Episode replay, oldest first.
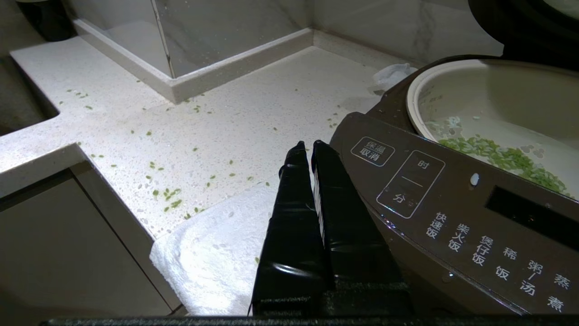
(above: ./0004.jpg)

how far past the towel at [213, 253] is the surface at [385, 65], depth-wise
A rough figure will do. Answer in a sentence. Along the optical axis, the surface at [385, 65] is offset behind the towel at [213, 253] by 335 millimeters.
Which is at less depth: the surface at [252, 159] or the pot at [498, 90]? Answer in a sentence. Weighing the surface at [252, 159] against the pot at [498, 90] for camera distance, the nearer is the pot at [498, 90].
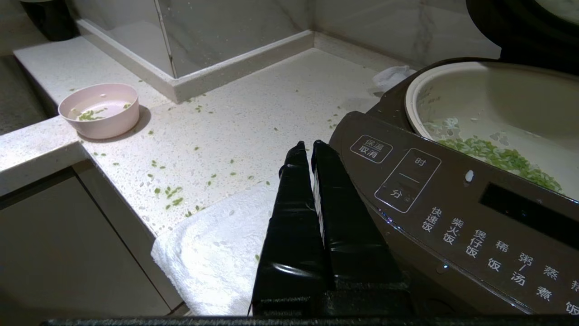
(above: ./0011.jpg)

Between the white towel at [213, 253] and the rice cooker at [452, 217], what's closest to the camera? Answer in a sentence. Out of the white towel at [213, 253] and the rice cooker at [452, 217], closest to the camera is the rice cooker.
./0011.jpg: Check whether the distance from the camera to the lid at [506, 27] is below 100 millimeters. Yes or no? No.
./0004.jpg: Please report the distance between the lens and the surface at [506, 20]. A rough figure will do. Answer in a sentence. The z-distance from the camera to the surface at [506, 20] is 329 millimeters.
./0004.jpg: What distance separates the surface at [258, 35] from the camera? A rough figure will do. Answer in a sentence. The camera is separated from the surface at [258, 35] by 649 millimeters.
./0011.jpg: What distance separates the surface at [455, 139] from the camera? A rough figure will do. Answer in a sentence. The surface at [455, 139] appears at a camera distance of 377 millimeters.
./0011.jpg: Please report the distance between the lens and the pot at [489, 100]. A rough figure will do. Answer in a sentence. The depth at the pot at [489, 100] is 365 millimeters.
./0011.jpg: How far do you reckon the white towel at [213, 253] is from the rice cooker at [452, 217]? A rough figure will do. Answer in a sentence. The actual distance between the white towel at [213, 253] and the rice cooker at [452, 217] is close to 261 millimeters.
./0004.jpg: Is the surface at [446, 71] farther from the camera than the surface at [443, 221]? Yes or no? Yes.
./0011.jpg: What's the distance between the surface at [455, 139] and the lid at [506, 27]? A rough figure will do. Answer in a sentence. The segment joining the surface at [455, 139] and the lid at [506, 27] has a length of 135 millimeters.
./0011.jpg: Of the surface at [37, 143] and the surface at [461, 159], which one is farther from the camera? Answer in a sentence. Checking the surface at [461, 159] against the surface at [37, 143], the farther from the camera turns out to be the surface at [37, 143].
